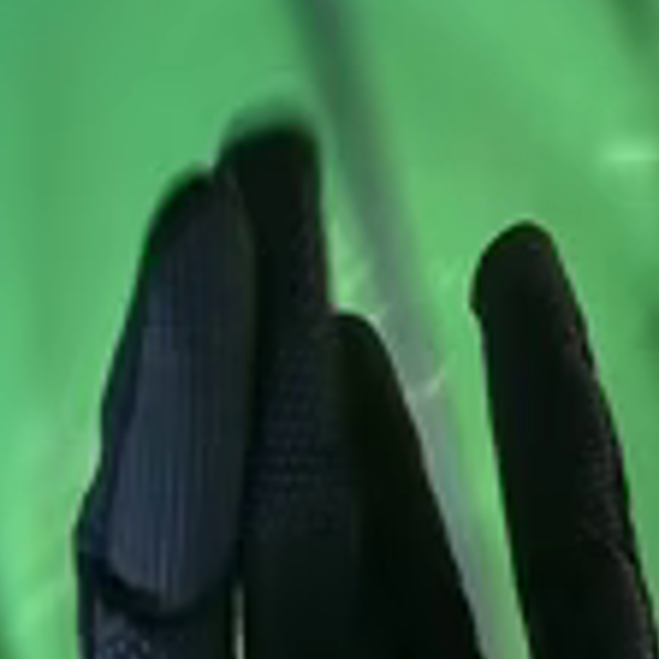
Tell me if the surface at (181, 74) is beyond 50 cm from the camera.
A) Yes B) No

A

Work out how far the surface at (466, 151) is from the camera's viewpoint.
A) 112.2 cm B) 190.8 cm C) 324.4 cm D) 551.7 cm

A

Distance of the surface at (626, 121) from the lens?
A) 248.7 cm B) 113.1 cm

B

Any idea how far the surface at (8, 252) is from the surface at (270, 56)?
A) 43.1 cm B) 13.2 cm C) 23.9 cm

A

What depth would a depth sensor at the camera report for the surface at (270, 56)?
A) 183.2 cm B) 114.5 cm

B

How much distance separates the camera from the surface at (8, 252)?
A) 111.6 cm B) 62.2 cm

A

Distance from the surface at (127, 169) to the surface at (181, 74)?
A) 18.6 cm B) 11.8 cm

B

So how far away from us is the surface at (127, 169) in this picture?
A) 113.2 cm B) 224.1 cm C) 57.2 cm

A

